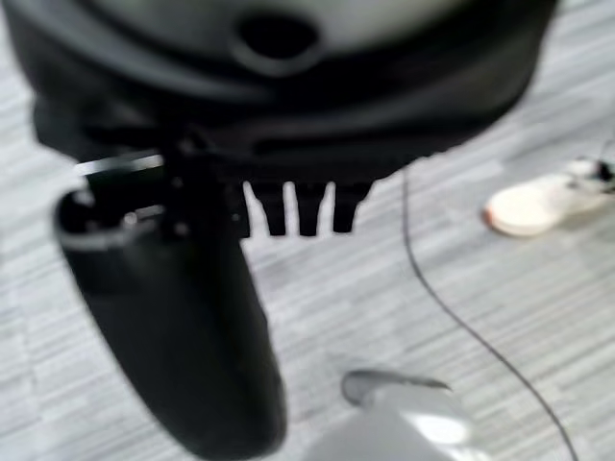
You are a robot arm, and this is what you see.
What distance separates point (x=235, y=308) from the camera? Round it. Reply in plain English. The distance between the lens and point (x=235, y=308) is 7 centimeters.
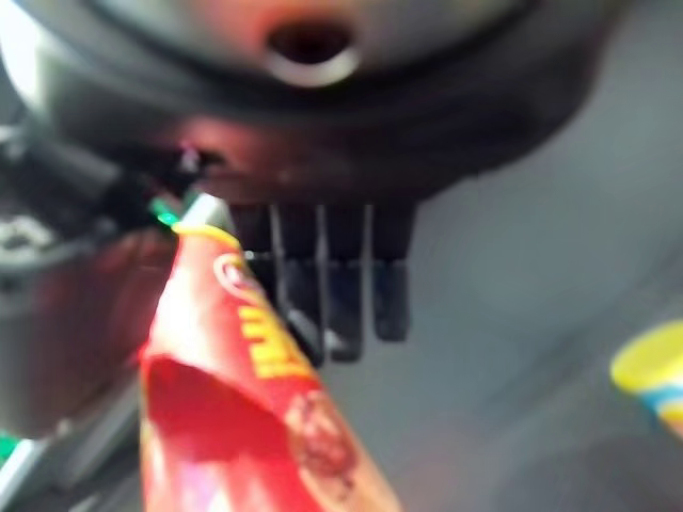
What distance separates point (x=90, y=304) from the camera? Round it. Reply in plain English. The distance between the lens and point (x=90, y=304) is 6 centimeters.
